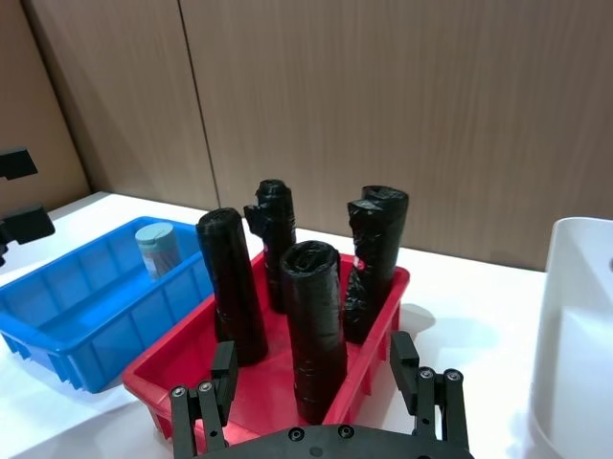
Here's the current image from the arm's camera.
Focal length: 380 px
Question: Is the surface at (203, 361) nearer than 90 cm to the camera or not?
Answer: Yes.

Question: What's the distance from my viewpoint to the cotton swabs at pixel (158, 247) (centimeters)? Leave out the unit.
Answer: 48.9

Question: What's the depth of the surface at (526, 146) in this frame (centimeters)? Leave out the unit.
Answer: 44.7

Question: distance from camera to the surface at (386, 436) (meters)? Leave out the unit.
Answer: 0.109

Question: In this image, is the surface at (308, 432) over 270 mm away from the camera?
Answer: No.

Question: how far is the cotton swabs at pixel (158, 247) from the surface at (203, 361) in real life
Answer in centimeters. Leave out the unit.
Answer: 17.9

